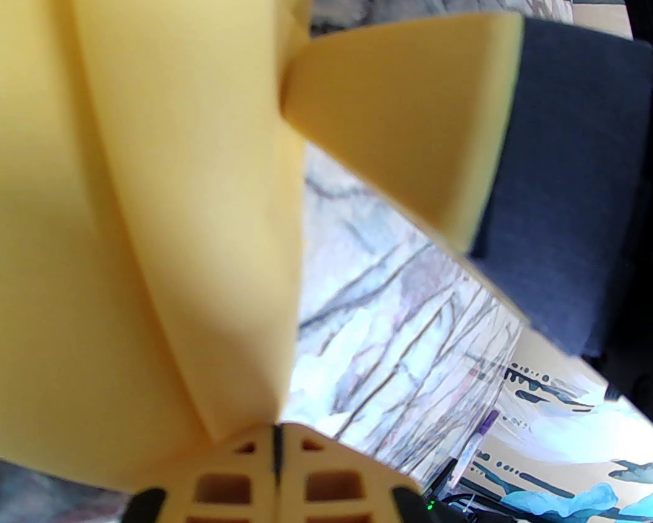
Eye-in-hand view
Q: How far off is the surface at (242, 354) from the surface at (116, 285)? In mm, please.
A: About 30 mm.
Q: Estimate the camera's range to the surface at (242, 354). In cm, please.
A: It's about 7.9 cm away.
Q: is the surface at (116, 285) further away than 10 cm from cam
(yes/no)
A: no
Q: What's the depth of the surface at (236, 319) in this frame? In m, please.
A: The camera is 0.075 m from the surface at (236, 319).
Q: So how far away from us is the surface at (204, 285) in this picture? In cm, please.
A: The camera is 6.7 cm from the surface at (204, 285).
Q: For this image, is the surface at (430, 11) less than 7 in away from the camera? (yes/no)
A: yes
